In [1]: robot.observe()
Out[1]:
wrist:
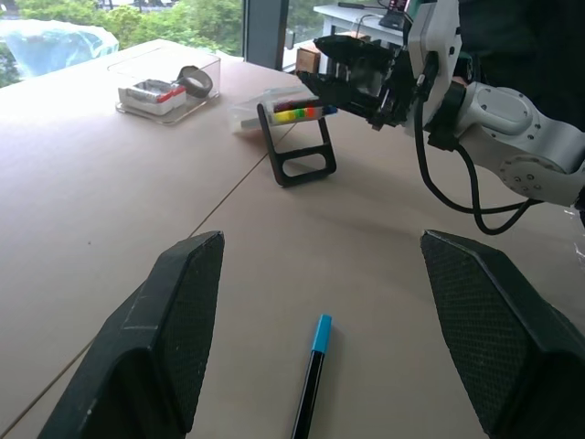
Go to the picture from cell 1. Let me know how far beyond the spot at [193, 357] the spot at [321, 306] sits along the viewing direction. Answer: 21.6 cm.
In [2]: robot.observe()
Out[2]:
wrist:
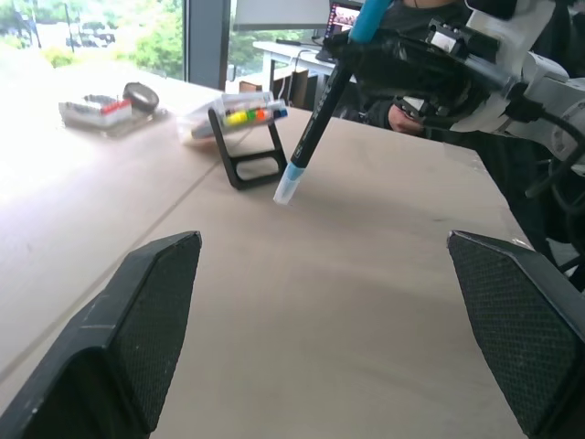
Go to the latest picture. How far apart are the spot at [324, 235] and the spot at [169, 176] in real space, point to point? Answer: 18.8 cm.
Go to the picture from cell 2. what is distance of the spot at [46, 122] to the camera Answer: 47.2 cm.
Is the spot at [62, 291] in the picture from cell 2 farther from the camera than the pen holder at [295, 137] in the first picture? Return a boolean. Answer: False
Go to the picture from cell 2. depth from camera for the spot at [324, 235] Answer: 35.5 cm.
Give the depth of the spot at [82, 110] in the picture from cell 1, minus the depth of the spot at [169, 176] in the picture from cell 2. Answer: 7.5 cm.
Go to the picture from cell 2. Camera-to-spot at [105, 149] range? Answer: 43.9 cm.
